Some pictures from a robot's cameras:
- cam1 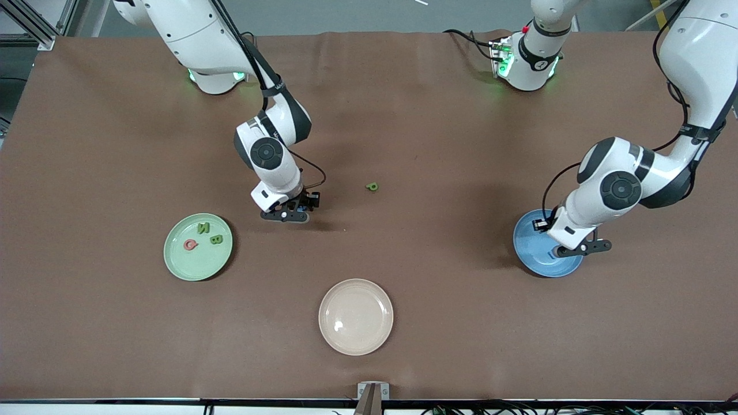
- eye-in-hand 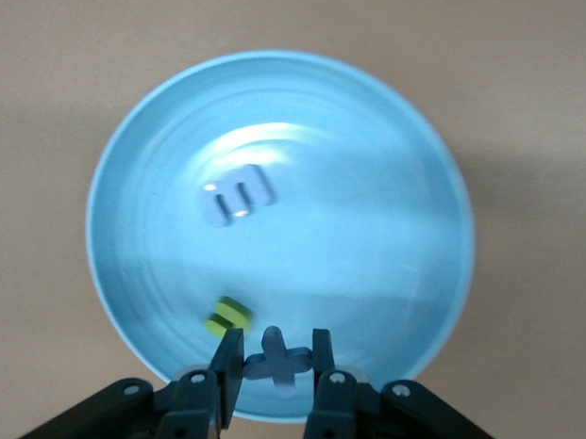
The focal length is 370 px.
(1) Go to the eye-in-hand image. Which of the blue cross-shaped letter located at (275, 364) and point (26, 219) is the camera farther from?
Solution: Point (26, 219) is the more distant one.
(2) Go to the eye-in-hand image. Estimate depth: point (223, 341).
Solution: About 148 mm.
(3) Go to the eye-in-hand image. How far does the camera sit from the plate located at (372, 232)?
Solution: I'd estimate 202 mm.
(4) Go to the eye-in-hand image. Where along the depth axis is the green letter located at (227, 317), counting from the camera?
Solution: 215 mm or so.
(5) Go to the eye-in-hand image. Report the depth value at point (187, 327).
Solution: Its depth is about 225 mm.
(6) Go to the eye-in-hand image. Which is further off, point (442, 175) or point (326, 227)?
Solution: Point (326, 227) is the more distant one.
